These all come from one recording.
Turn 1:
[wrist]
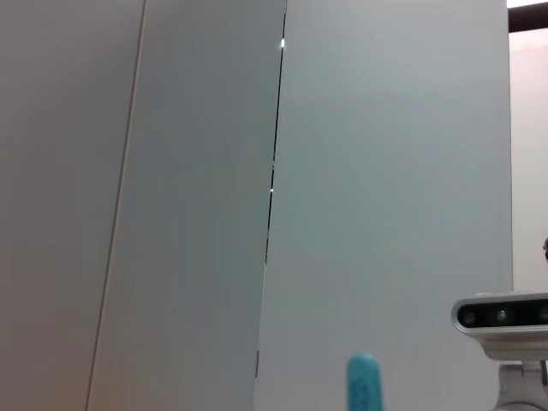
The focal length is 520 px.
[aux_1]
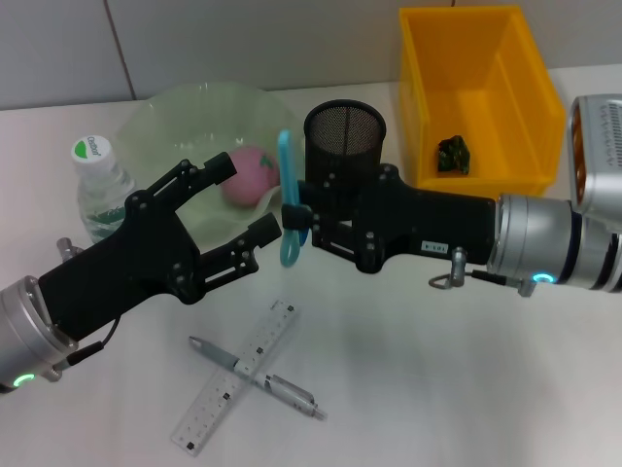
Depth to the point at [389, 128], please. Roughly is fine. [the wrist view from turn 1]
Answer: 89 cm
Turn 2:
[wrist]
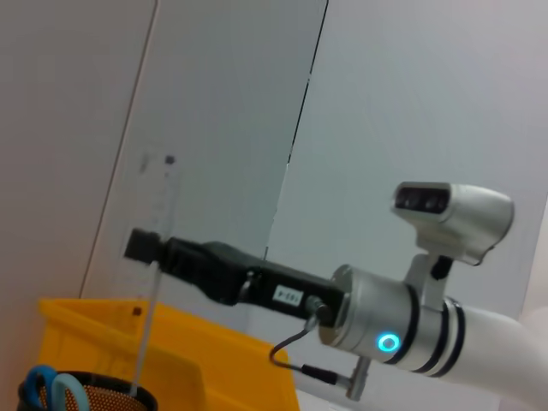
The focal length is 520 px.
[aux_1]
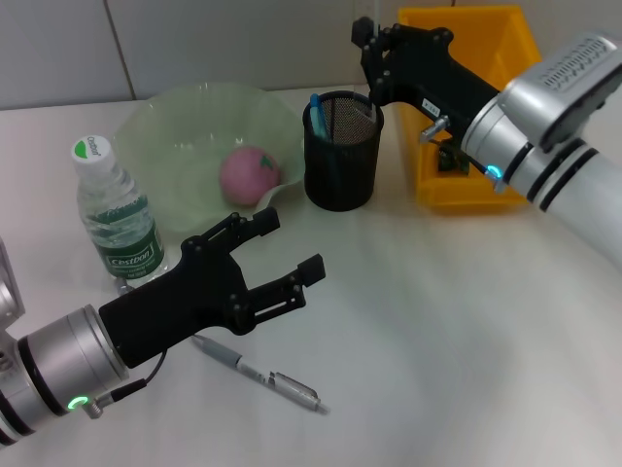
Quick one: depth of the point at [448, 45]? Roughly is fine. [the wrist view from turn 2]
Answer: 81 cm
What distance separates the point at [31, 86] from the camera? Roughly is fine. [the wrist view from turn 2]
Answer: 44 cm
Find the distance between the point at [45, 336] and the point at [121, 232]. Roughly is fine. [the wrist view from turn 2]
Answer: 14 cm
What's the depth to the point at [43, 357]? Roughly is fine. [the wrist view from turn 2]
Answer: 46 cm
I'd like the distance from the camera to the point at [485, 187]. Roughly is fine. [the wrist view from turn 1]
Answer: 81 cm
